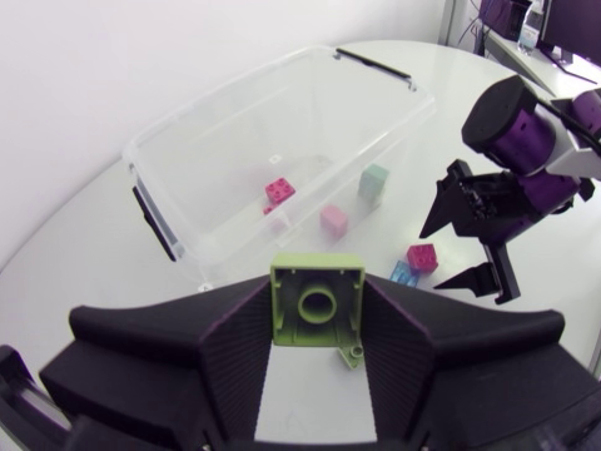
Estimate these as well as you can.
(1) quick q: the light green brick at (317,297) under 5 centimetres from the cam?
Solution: No.
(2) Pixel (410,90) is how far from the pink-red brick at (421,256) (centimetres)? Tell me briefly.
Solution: ~19.4 centimetres
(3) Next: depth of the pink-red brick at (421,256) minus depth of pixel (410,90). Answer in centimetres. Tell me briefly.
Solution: My estimate is 5.5 centimetres.
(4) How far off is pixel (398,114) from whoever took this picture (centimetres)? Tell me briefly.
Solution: 29.6 centimetres.
